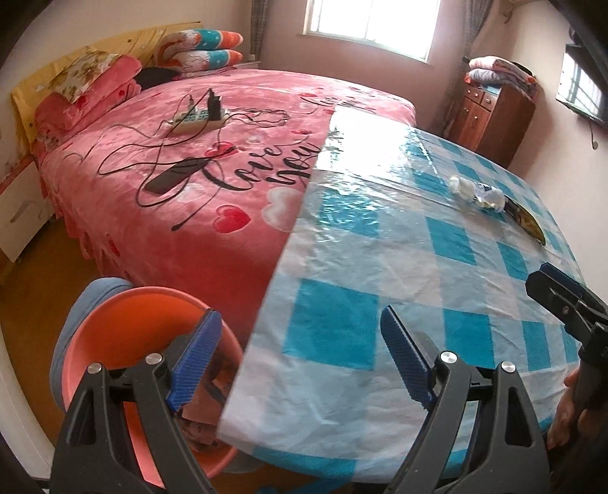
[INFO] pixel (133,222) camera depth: 32.7 cm
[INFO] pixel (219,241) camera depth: 28.6 cm
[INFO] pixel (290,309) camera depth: 14.4 cm
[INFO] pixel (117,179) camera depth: 37.8 cm
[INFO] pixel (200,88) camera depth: 94.0 cm
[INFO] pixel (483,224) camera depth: 23.5 cm
